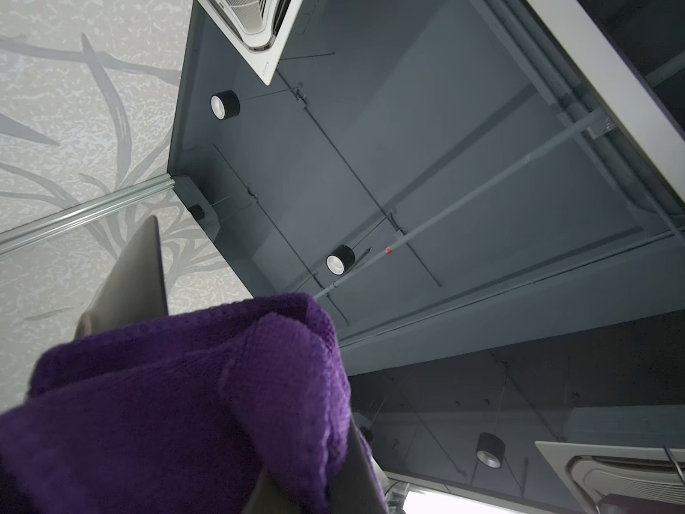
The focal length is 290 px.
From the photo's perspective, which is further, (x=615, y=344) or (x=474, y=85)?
(x=615, y=344)

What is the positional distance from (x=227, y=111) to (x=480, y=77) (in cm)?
175.9

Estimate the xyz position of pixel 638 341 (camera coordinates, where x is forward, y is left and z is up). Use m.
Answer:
(2.036, -1.878, -0.503)

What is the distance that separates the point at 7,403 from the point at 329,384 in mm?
751

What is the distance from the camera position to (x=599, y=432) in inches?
75.75

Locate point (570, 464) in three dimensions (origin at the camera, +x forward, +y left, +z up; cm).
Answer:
(191.2, -138.3, -119.2)

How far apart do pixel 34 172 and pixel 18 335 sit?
0.296m

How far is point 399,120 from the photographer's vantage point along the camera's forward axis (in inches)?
91.57

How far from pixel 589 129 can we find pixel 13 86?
75.83 inches

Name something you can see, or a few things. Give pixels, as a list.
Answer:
- bunched cloth (183,401)

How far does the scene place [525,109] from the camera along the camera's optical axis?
1.866m

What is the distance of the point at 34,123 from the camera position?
0.409m

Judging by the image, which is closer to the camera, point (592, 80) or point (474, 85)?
point (592, 80)

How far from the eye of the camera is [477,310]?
218.9cm

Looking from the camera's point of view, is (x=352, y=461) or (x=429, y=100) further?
(x=429, y=100)

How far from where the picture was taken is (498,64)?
1.835 metres

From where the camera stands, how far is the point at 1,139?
391mm

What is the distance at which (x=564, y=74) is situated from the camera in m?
1.409
